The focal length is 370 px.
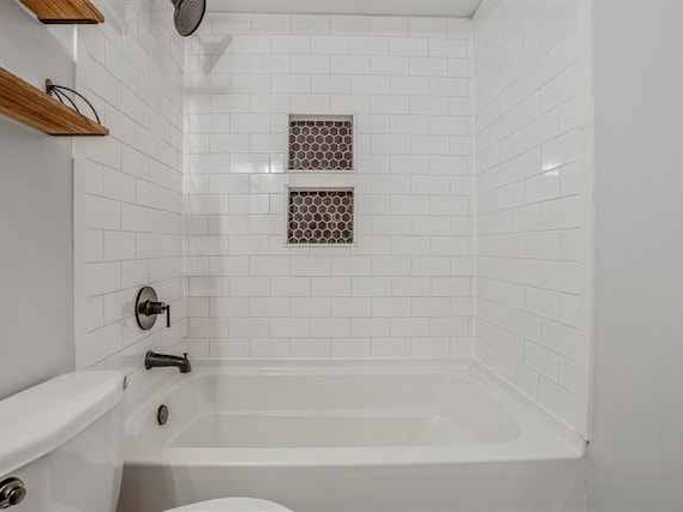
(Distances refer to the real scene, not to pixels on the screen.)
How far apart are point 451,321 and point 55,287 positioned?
5.57 feet

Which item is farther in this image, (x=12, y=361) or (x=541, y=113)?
(x=541, y=113)

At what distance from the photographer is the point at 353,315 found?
1.95 m

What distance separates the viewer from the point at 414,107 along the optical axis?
1.96m

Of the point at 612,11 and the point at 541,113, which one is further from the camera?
the point at 541,113

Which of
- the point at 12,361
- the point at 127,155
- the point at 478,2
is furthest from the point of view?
the point at 478,2

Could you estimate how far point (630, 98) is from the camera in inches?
44.9

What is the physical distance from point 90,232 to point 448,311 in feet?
5.32

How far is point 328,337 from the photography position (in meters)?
1.94

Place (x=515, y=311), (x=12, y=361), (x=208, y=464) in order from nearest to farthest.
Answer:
(x=12, y=361), (x=208, y=464), (x=515, y=311)

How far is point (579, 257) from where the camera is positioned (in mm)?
1195

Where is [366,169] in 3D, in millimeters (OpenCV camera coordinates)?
(127, -447, 1947)

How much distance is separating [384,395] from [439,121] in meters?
1.44

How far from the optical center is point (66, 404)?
76cm

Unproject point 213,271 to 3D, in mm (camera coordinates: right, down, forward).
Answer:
(-665, 81, 1902)

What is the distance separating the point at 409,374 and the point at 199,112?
1.72 metres

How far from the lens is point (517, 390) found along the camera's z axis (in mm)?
1530

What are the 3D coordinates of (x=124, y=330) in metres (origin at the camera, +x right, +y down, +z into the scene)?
(-0.76, 0.26, 1.28)

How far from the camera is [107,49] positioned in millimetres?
1195

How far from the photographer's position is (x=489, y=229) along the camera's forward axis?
71.8 inches

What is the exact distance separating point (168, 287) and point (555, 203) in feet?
5.26

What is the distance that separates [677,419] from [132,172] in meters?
1.94

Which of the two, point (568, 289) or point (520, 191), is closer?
point (568, 289)
